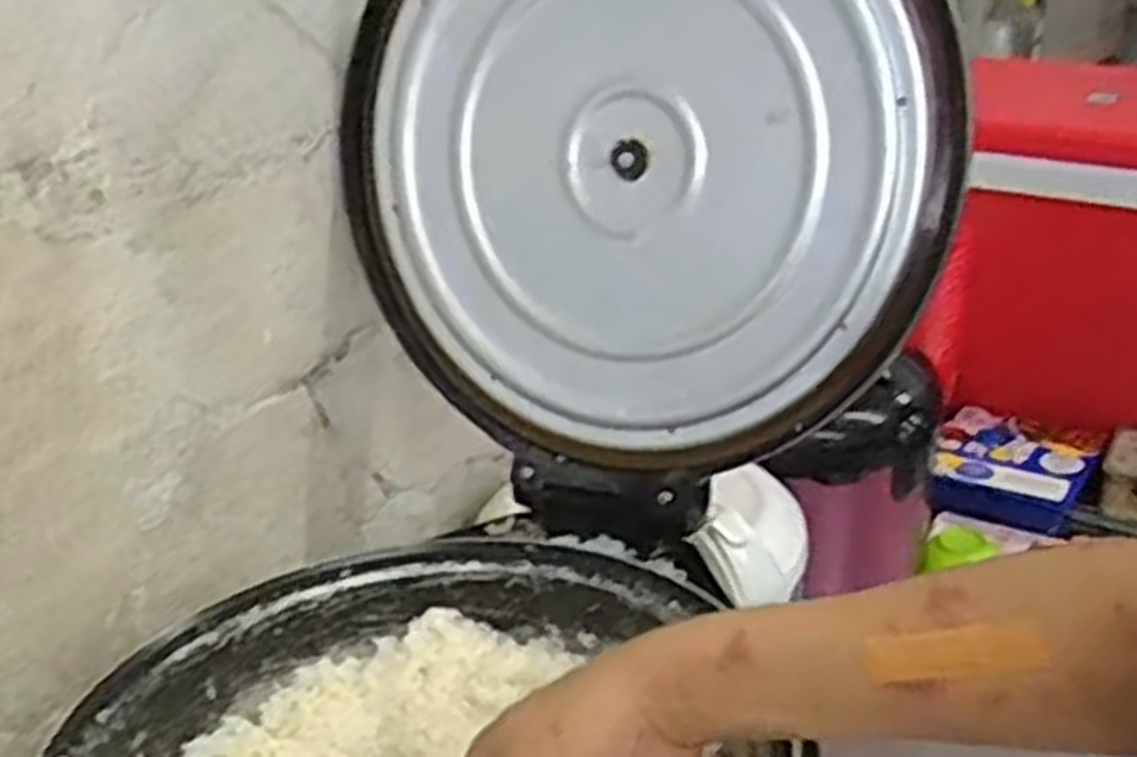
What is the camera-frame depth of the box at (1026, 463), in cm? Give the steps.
Edge pixels: (933, 454), (1081, 503)
Actual size across the line of sight ≈ 17.2 cm
Size in pixels = √((1081 - 933)² + (503 - 454)²) = 156 px
Focal length ≈ 1160 px
Depth = focal length · actual size / size in pixels = 1160 · 17.2 / 156 = 127.9 cm
